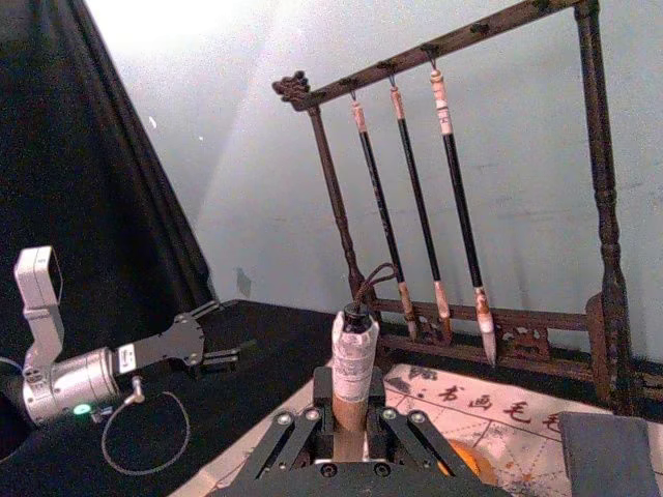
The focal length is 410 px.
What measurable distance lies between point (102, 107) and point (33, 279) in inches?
29.05

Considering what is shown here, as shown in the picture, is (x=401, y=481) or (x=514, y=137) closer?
(x=401, y=481)

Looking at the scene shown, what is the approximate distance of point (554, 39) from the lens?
0.361 m

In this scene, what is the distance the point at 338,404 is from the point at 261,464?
0.036 m

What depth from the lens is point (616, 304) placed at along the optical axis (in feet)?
0.979

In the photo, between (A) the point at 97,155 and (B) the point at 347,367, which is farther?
(A) the point at 97,155

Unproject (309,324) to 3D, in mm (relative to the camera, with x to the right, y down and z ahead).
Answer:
(-35, 135, 730)

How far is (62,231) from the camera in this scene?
2.918ft

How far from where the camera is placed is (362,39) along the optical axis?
1.615ft

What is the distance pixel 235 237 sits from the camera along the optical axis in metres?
0.885

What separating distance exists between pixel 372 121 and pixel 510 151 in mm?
180

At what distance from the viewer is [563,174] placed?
40.0 cm

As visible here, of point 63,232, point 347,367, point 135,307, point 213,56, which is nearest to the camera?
point 347,367

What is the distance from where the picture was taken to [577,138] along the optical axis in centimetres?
37.9

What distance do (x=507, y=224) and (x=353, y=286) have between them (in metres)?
0.188

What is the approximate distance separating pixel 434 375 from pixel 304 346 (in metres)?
0.238

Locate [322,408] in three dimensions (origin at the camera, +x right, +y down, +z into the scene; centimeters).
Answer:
(-0.2, 5.5, 14.1)

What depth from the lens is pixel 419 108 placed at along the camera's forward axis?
0.477 m

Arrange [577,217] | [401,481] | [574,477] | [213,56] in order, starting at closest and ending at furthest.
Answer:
[401,481] → [574,477] → [577,217] → [213,56]

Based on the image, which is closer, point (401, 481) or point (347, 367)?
point (401, 481)

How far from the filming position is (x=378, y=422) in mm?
137

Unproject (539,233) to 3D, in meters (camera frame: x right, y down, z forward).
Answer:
(0.228, -0.017, 0.440)

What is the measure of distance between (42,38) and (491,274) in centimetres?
102.2
